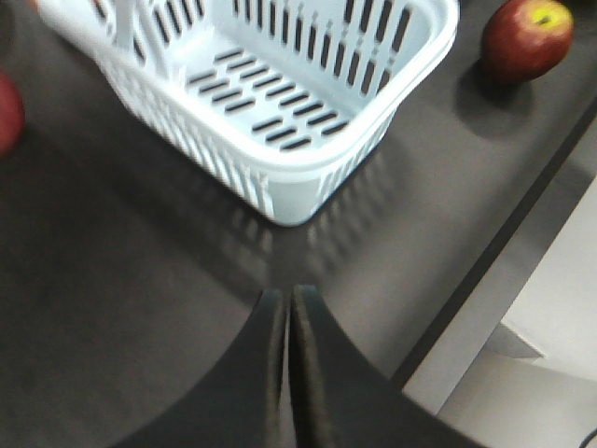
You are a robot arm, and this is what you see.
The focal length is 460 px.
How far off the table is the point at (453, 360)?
0.054 meters.
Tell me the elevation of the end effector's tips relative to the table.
0.237 meters.
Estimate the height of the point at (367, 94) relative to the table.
0.031 meters.
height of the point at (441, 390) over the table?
0.053 meters.
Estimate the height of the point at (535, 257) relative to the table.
0.059 meters.
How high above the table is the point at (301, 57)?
0.026 meters.
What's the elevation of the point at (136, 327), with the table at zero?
0.000 meters.
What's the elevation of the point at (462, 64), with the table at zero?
0.000 meters.
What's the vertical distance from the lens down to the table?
0.358 meters.
